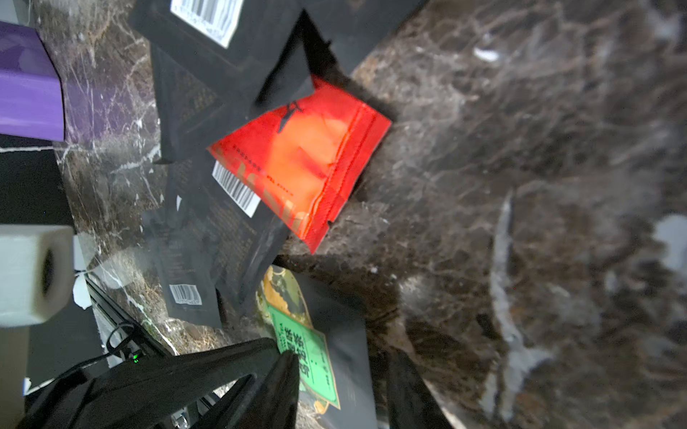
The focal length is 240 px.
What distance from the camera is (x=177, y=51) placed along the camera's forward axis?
9.2 centimetres

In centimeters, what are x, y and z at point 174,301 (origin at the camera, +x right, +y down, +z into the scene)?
(-14.4, 6.9, 20.2)

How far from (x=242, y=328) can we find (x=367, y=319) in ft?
0.337

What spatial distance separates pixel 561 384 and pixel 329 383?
0.310 ft

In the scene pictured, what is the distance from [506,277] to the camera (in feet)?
0.237

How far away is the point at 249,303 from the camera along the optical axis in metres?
0.142

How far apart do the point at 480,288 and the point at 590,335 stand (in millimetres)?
26

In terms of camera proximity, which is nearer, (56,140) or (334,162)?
(334,162)

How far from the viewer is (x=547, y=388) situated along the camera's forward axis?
7.2 cm

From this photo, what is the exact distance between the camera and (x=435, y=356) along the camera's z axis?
0.089 meters

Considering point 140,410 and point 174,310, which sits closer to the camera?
point 140,410

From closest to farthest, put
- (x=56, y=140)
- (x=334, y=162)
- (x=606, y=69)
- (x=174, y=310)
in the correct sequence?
(x=606, y=69)
(x=334, y=162)
(x=174, y=310)
(x=56, y=140)

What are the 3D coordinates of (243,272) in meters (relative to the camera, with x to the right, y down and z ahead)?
(-0.057, 0.030, 0.136)

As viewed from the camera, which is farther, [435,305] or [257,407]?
[435,305]

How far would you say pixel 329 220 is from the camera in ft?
0.297

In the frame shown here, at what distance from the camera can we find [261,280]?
0.133 metres

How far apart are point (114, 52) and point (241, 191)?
0.577 ft

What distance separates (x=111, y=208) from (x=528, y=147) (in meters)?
0.375

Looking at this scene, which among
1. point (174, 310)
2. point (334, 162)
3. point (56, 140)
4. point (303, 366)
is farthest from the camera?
point (56, 140)

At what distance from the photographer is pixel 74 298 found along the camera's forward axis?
441 mm

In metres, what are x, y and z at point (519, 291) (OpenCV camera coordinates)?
(0.051, 0.021, 0.071)

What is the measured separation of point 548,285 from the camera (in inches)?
2.64

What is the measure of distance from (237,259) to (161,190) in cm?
10.8
